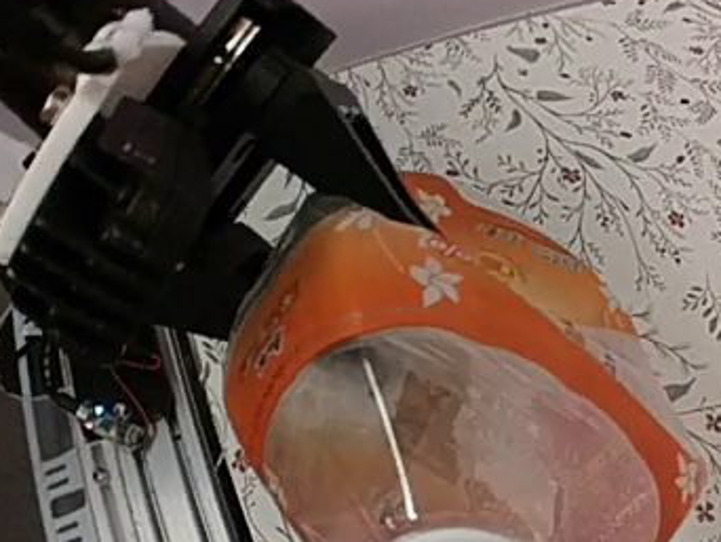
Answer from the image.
viewer distance to pixel (148,3) - 19cm
real distance pixel (355,45) to pixel (249,368) - 59cm
nearer item, pixel (447,285) vs pixel (580,83) - Pixel (447,285)
pixel (580,83) distance from pixel (148,3) - 49cm
pixel (176,349) range from camera - 51cm
